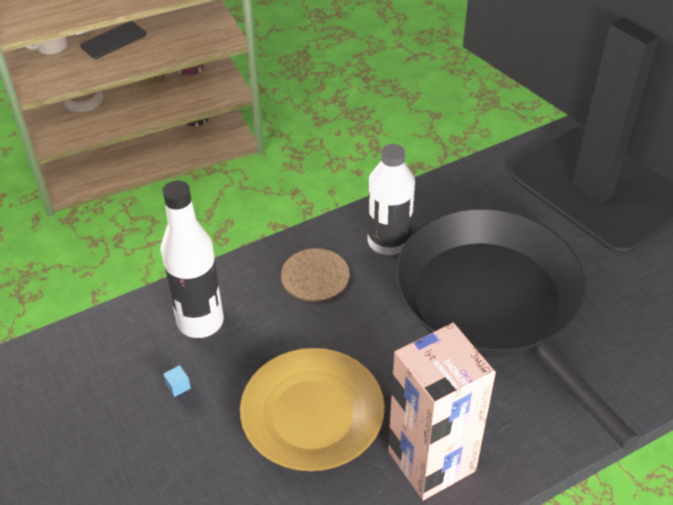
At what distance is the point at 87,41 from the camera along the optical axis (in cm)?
228.4

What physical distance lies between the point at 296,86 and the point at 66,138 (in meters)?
0.706

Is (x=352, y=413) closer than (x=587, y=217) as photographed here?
Yes

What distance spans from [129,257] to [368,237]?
1.107m

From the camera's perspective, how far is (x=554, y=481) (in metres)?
1.066

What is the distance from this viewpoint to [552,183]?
54.10 inches

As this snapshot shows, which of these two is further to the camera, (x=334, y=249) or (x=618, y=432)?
(x=334, y=249)

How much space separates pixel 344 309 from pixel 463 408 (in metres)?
0.318

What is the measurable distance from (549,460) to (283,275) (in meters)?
0.418

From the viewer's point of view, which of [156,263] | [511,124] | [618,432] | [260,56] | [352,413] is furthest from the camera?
[260,56]

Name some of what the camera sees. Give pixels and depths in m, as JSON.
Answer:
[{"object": "bottle", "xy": [390, 202], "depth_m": 1.223}, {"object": "box", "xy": [438, 409], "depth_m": 0.922}]

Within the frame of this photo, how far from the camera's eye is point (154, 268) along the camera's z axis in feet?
7.403

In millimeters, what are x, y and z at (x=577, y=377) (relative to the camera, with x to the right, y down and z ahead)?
(276, 143, 1091)

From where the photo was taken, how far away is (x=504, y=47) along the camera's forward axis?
1389 mm

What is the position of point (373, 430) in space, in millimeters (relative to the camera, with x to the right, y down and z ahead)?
(42, 204, 1092)

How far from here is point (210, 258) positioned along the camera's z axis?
1.125m

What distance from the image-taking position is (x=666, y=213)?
1332 mm

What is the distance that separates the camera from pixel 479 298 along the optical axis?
124.0 centimetres
